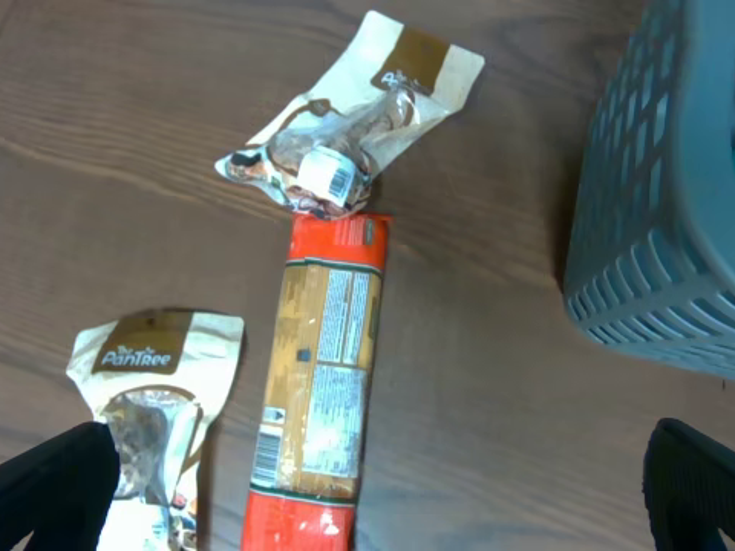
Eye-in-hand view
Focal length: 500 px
1. Pick the nearer of the surface at x=296, y=492 and the surface at x=443, y=299. Reply in plain English.
The surface at x=296, y=492 is nearer the lens.
2. What's the camera's distance to the surface at x=412, y=35? Reply in plain English.
Roughly 50.3 cm.
3. Let me know the depth of the surface at x=316, y=204. Reply in plain English.
It's 41.8 cm away.
4. Compute the depth of the surface at x=408, y=441 in camera coordinates. Reply in plain English.
Looks like 40.7 cm.
